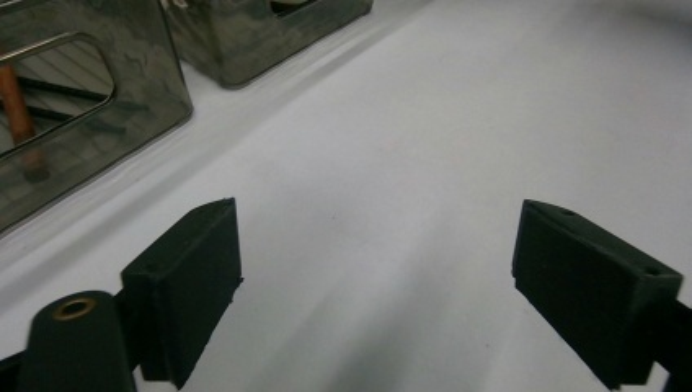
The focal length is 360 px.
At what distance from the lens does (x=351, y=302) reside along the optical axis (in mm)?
140

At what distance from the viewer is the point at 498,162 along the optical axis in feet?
0.64

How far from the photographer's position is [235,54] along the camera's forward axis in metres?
0.20

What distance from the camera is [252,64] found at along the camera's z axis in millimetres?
208

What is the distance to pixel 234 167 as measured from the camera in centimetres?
17.5

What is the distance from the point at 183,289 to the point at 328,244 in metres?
0.09

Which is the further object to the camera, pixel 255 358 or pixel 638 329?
pixel 255 358

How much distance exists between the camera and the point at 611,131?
0.22 metres

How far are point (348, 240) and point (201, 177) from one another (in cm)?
7.8

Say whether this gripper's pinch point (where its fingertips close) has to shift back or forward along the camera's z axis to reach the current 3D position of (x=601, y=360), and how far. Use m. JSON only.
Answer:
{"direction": "back", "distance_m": 0.046}

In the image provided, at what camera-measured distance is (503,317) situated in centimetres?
14.2

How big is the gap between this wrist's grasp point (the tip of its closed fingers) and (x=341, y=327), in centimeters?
4.8

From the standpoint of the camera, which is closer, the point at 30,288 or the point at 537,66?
the point at 30,288

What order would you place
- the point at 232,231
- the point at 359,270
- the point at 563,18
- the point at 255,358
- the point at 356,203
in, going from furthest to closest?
the point at 563,18 → the point at 356,203 → the point at 359,270 → the point at 255,358 → the point at 232,231

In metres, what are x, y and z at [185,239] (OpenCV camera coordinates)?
(-0.034, 0.009, 0.074)

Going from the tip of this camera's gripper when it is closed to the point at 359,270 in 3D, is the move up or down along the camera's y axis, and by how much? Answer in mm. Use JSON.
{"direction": "down", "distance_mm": 24}

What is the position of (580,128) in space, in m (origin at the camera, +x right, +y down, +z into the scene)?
(0.145, -0.042, 0.218)

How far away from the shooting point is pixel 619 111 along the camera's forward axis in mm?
232

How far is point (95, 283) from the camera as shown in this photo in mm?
136

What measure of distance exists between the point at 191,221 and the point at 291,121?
12.5cm

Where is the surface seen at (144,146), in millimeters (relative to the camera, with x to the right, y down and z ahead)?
(-101, -25, 176)

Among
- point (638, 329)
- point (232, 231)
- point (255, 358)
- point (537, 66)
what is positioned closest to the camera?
point (638, 329)

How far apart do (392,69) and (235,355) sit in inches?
7.61

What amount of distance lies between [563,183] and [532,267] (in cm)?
13.0

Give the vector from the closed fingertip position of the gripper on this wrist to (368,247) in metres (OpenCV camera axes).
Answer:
(0.000, 0.015, 0.042)

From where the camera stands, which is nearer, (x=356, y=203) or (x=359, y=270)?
(x=359, y=270)

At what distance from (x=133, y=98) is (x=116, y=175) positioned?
37 mm
